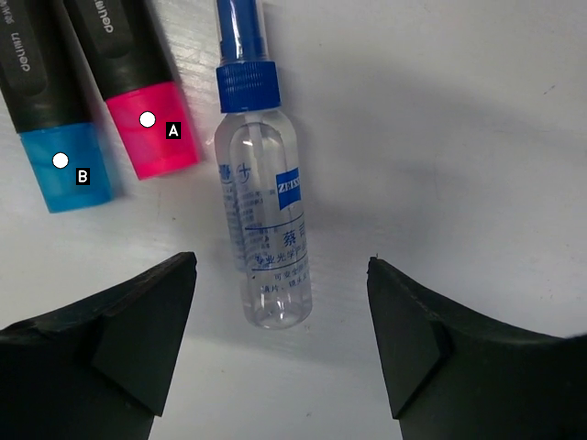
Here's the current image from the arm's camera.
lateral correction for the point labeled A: Left
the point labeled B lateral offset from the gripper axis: Left 8cm
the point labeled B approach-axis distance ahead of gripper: 2cm
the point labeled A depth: 13cm
